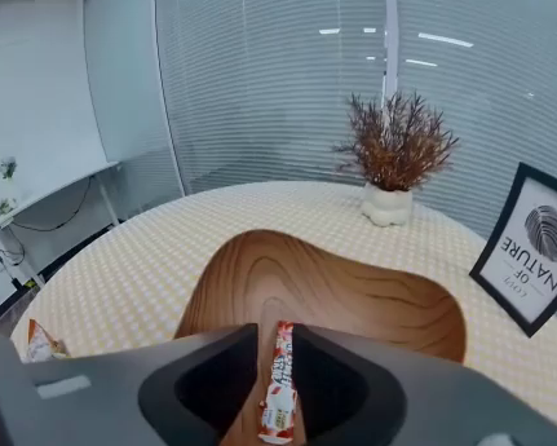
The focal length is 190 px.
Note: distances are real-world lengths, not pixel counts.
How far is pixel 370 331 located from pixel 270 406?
122 millimetres

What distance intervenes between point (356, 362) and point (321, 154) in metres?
0.75

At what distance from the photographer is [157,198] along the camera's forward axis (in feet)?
4.42

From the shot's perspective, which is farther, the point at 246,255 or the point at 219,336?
the point at 246,255

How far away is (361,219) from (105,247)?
60.8 centimetres

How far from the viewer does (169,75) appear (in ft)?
2.66

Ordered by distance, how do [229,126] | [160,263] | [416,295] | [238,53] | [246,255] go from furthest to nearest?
1. [229,126]
2. [238,53]
3. [160,263]
4. [246,255]
5. [416,295]

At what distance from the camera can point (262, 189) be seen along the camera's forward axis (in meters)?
0.61

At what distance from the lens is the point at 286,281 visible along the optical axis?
0.763ft

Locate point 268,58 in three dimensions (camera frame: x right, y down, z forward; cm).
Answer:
(-4.1, -62.4, 62.0)

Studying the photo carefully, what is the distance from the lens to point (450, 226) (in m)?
0.38

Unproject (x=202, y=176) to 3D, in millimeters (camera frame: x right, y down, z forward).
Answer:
(-427, -263, 1046)

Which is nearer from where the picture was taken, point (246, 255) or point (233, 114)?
point (246, 255)

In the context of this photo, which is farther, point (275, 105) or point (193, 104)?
point (193, 104)

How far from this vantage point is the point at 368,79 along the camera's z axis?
528 millimetres

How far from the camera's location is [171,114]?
0.93m

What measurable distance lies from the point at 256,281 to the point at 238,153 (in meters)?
0.78

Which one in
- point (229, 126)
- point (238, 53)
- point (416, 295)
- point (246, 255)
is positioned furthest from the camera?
point (229, 126)

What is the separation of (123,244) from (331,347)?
488 mm

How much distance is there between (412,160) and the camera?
0.998 ft

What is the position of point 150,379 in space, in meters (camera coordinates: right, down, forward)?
(-0.042, 0.050, 0.046)

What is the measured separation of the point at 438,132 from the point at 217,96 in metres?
0.85

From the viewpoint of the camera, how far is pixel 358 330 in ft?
0.60
